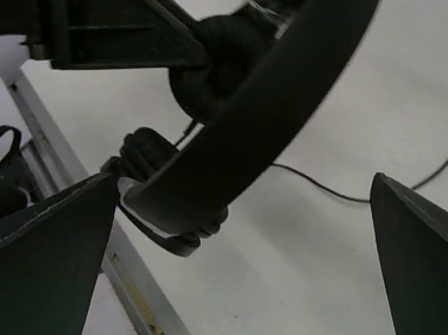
To focus on the headphones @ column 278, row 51 instead of the earcup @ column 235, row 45, should a photographer set the lens farther or nearer?
Nearer.
If a function returns true when its first argument is nearer the camera, does `check(the headphones, the earcup)` return true?
Yes.
